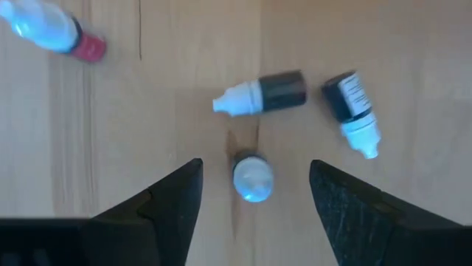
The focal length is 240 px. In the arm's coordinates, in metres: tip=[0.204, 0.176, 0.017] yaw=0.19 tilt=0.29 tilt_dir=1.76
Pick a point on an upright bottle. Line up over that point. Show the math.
Upright bottle: at (253, 177)
Spot straight below the gripper: (259, 173)
Gap right in the image ≈ -0.003 m
Gap up in the image ≈ 0.001 m
Image right, in the arm's axes = (cos(yaw), sin(yaw)) = (cos(0.19), sin(0.19)) = (0.982, 0.189)
Image up, in the arm's axes = (-sin(yaw), cos(yaw)) = (-0.189, 0.982)
Move = gap right * image right + gap up * image up = -0.003 * (0.982, 0.189) + 0.001 * (-0.189, 0.982) = (-0.003, 0.000) m
Target = tip + move = (0.204, 0.176) + (-0.003, 0.000) = (0.201, 0.176) m
Distance to move = sqrt((-0.003)^2 + 0.000^2) = 0.003 m
Lined up before the move (within 0.02 m)? 0.003 < 0.02, so yes
